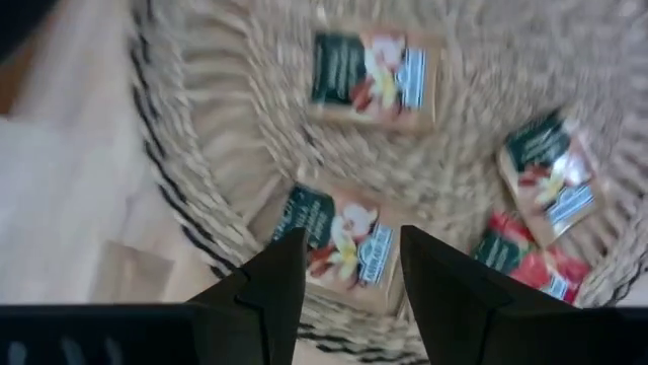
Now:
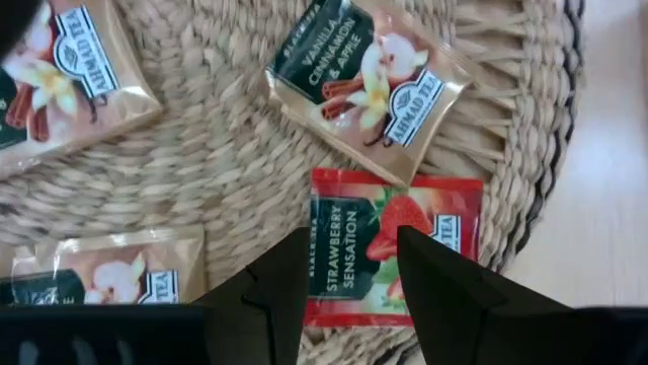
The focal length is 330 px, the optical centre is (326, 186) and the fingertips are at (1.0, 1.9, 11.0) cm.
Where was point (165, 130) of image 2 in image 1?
[425, 142]
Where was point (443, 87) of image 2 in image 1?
[591, 201]
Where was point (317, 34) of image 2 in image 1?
[538, 133]
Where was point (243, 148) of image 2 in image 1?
[460, 175]
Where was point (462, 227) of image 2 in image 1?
[566, 291]
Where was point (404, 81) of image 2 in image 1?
[573, 185]
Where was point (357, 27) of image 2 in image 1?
[561, 140]
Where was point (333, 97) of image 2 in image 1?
[529, 173]
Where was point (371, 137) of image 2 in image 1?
[538, 208]
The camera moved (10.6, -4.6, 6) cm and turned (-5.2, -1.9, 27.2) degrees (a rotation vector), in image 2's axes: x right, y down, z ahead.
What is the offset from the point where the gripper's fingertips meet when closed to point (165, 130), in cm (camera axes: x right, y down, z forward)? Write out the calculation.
Same point in image 1: (425, 142)
Lens distortion: small
Without the rotation = (425, 142) rotated by (5.2, 1.9, -27.2) degrees = (400, 67)
Disparity in x = 400 - 165 = 235 px
Pixels from centre = 400 - 326 = 74 px
Depth = (focal length · move right - pixels from centre · move ahead) / disparity = (330 · 10.6 - 74 · 6) / 235 = (3498 - 444) / 235 = 3054 / 235 = 13.0 cm
Right of the camera = (x - centre x) · depth / focal length = (165 - 326) · 13.0 / 330 = -6.3 cm
Down from the camera = (y - centre y) · depth / focal length = (130 - 186) · 13.0 / 330 = -2.2 cm
Offset = (right, down, depth) - fingertips = (-6.3, -2.2, 13.0) - (1.0, 1.9, 11.0) = (-7.3, -4.1, 2.0) cm
Would closing now pinch that exact spot? no
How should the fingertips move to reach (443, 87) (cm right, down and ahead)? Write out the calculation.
Same point in image 1: (591, 201)
Lens distortion: small
Without the rotation = (591, 201) rotated by (5.2, 1.9, -27.2) degrees = (583, 41)
Disparity in x = 583 - 443 = 140 px
Pixels from centre = 583 - 326 = 257 px
Depth = (focal length · move right - pixels from centre · move ahead) / disparity = (330 · 10.6 - 257 · 6) / 140 = (3498 - 1542) / 140 = 1956 / 140 = 14.0 cm
Right of the camera = (x - centre x) · depth / focal length = (443 - 326) · 14.0 / 330 = 5.0 cm
Down from the camera = (y - centre y) · depth / focal length = (87 - 186) · 14.0 / 330 = -4.2 cm
Offset = (right, down, depth) - fingertips = (5.0, -4.2, 14.0) - (1.0, 1.9, 11.0) = (4.0, -6.1, 3.0) cm
Would closing now pinch that exact spot? no
